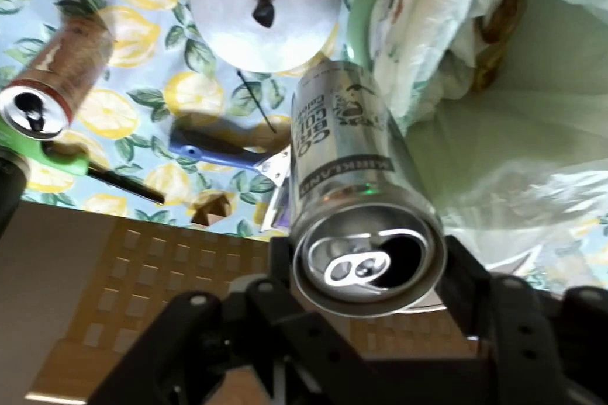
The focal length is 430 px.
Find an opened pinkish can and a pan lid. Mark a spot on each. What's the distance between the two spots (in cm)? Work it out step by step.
Opened pinkish can: at (65, 68), depth ≈ 38.9 cm
Pan lid: at (266, 41), depth ≈ 46.5 cm
Offset across the image ≈ 18.7 cm
Depth offset = 46.5 - 38.9 = 7.6 cm
Total distance = sqrt(offset across the image^2 + depth offset^2) = sqrt(18.7^2 + 7.6^2) = 20.2 cm
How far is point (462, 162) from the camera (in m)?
0.403
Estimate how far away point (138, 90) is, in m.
0.527
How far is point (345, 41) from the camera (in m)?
0.490
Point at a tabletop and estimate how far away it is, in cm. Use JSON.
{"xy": [134, 125], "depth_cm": 56.4}
